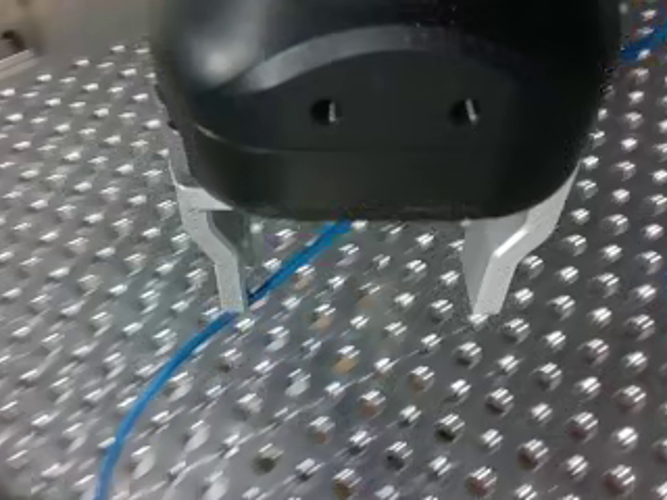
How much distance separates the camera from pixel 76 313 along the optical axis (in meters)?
0.25

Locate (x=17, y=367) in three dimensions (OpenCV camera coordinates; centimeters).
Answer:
(-12.3, 4.6, 24.2)

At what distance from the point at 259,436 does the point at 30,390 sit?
0.09m

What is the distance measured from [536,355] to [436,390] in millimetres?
39

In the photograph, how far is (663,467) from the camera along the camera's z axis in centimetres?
21.0

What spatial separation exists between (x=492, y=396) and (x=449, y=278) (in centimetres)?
5.0

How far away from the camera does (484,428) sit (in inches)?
8.67

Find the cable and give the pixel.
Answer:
[174, 361]

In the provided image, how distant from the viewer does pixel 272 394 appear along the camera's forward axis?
0.23 m

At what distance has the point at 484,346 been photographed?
0.24 meters

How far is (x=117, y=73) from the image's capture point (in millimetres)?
325

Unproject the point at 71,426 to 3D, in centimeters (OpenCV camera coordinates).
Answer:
(-9.6, 6.5, 22.8)

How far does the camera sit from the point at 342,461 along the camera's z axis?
0.22 metres

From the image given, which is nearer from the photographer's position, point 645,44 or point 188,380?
point 188,380

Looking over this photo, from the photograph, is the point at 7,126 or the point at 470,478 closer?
the point at 470,478

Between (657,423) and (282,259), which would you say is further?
(282,259)

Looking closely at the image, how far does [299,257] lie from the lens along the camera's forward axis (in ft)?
0.84

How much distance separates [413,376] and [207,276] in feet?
0.30
